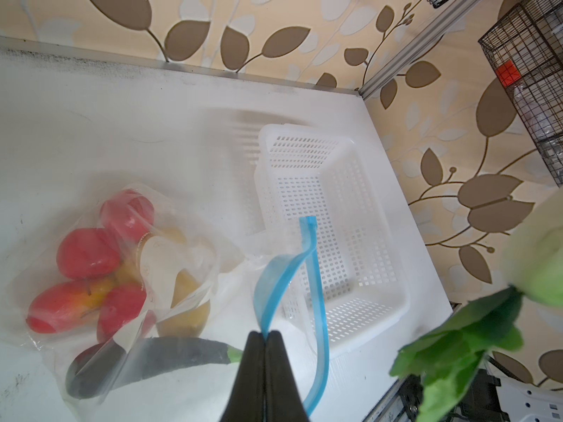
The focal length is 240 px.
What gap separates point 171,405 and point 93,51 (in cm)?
52.7

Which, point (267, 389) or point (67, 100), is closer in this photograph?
point (267, 389)

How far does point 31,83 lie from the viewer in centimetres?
30.9

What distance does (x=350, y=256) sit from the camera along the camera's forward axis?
0.537 m

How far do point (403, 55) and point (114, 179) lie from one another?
2.791 feet

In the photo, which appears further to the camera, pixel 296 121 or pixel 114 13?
pixel 296 121

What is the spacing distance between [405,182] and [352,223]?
0.424m

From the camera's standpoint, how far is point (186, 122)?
426 mm

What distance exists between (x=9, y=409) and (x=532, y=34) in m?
0.945

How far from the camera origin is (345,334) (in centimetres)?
35.9

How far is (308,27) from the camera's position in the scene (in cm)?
53.3

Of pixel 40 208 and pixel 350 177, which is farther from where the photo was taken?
pixel 350 177

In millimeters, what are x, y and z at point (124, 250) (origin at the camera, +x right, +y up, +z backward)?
(-196, -46, -278)

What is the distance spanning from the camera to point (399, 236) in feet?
2.287

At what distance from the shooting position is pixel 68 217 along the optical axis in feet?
0.947

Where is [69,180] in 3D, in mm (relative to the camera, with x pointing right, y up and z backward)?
(-291, 39, -301)

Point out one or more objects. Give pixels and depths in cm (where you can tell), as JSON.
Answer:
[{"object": "white perforated basket", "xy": [330, 218], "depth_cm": 55.5}, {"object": "red-yellow fruit", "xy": [75, 303], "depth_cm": 23.4}, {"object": "potato", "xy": [185, 308]}, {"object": "dark eggplant", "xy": [154, 356]}, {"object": "blue zipper", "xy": [279, 278]}]

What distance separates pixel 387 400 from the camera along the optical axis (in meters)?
0.490
